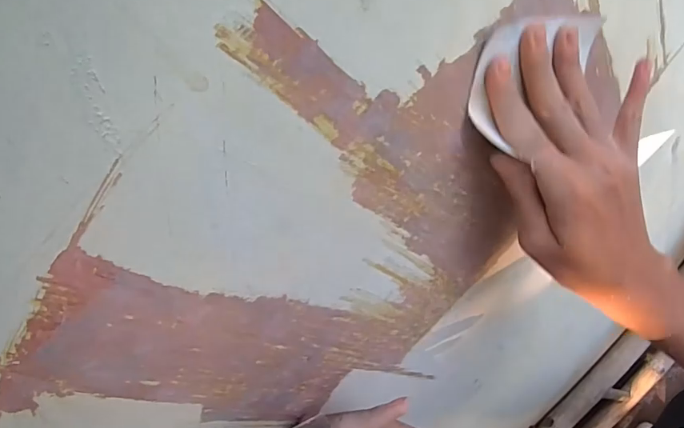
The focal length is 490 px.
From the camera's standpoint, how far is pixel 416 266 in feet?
1.05

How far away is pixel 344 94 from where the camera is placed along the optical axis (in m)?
0.21

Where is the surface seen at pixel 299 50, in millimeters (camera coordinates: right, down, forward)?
(-19, -62, 182)

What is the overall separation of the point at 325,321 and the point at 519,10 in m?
0.21

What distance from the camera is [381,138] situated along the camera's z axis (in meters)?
0.23

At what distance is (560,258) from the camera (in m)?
0.27

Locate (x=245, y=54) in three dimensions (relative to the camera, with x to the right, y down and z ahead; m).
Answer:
(-0.038, -0.057, 0.171)

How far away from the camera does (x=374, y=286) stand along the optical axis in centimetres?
30.8

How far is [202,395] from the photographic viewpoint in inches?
10.76

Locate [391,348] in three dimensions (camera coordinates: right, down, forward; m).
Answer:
(0.036, 0.104, 0.371)

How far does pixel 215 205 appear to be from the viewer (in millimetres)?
204

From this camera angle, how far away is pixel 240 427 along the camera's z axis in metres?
0.32

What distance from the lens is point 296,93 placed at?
194 mm
